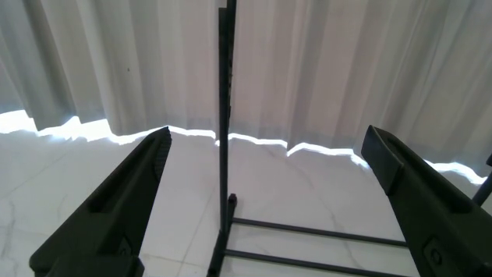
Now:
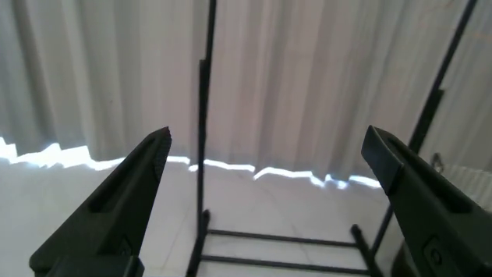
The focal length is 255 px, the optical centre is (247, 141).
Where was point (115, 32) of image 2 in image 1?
out of view
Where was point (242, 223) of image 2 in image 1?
[273, 211]
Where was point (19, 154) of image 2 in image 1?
[38, 128]
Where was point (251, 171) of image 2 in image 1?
[284, 146]
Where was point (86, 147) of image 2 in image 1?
[106, 120]
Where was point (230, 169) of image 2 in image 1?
[260, 144]
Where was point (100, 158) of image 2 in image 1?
[121, 132]
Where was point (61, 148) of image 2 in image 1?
[81, 122]
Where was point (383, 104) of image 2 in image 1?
[456, 67]
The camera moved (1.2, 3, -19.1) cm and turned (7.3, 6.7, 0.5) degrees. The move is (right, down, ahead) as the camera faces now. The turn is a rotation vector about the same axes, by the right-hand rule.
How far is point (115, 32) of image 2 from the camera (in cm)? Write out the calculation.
In image 1: out of view, so can't triangulate
Estimated depth ≈ 130.6 cm
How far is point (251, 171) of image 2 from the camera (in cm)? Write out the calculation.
In image 1: (284, 146)
Lens distortion: small
Corrected for the turn = (284, 146) rotated by (-7.3, -6.7, -0.5) degrees = (254, 178)
Disparity in y = 178 − 171 = 7 px, too small to triangulate
Estimated depth ≈ 158.3 cm
